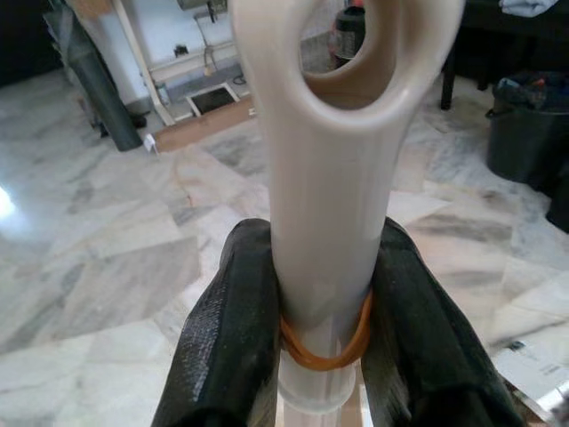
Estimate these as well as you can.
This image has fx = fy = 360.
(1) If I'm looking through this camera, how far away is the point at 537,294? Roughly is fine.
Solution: 0.89 m.
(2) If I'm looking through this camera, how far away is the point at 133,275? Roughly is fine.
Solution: 1.12 m.
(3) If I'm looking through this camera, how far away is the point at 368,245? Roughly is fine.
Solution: 0.06 m.
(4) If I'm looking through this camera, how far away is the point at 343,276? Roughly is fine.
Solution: 0.07 m.
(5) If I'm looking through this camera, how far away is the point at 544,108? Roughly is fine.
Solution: 1.03 m.
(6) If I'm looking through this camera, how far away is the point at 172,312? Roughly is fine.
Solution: 1.00 m.
